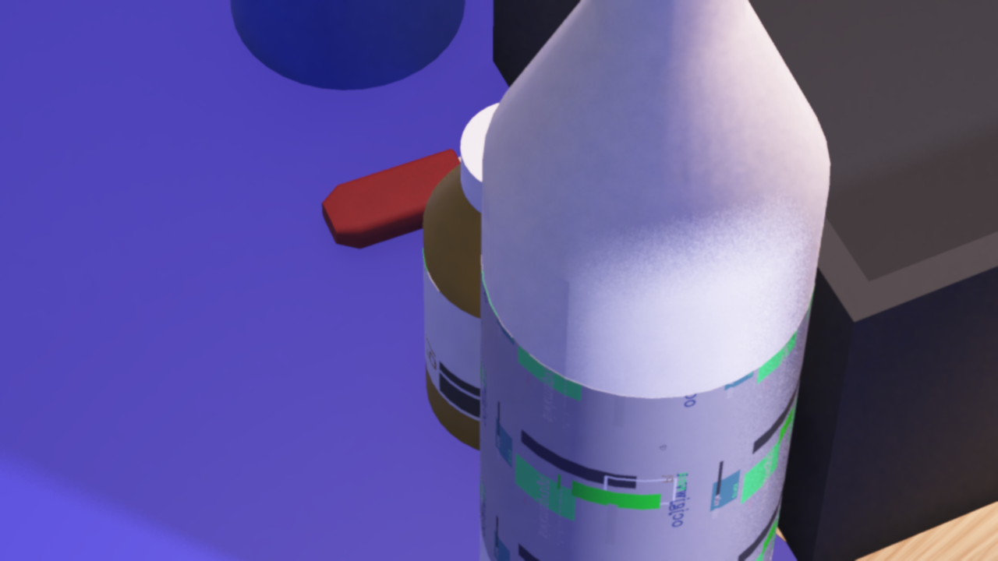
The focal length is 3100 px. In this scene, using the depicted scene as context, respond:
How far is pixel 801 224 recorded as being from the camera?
662 millimetres

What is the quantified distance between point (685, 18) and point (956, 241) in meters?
0.30

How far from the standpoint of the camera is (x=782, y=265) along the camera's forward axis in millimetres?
661

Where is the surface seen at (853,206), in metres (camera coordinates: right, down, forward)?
(0.103, -0.022, 0.900)

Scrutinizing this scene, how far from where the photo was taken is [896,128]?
0.92m

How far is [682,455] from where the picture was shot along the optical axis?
2.309ft

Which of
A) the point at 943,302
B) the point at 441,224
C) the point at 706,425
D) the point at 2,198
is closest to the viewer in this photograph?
the point at 706,425

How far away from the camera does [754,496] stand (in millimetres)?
738

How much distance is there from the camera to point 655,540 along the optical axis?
28.84 inches

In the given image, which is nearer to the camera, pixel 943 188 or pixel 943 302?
pixel 943 302

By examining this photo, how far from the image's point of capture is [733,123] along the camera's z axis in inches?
25.09

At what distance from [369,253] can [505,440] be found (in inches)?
6.83

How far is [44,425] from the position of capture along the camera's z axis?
33.73 inches

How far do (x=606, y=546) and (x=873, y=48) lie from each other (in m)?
0.26

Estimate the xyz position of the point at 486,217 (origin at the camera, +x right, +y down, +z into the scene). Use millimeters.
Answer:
(-3, -14, 679)

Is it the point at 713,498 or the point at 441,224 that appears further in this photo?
the point at 441,224

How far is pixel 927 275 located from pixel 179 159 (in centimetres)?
26.3

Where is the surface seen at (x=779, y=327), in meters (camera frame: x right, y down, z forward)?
(0.062, 0.010, 0.683)

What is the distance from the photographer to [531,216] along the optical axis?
65.8 cm

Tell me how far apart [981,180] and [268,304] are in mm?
211

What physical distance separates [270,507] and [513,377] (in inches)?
6.19

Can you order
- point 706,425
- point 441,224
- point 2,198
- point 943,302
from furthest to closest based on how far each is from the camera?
point 2,198 > point 441,224 > point 943,302 > point 706,425

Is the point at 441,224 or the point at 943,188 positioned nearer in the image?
the point at 441,224
